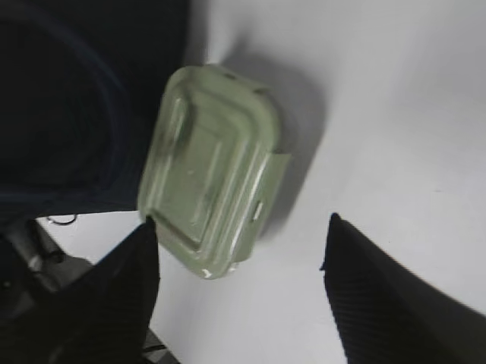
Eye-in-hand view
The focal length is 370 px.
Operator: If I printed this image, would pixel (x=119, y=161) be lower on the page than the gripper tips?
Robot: no
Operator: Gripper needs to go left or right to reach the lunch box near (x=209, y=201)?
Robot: left
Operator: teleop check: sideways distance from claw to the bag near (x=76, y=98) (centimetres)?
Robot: left by 10.4cm
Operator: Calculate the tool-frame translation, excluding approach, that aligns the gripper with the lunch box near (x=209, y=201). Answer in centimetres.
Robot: left by 2.0cm / down by 5.3cm
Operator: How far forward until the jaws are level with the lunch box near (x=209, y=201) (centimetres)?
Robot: 12.3cm
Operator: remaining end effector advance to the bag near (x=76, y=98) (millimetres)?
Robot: 143mm
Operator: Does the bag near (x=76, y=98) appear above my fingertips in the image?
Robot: yes
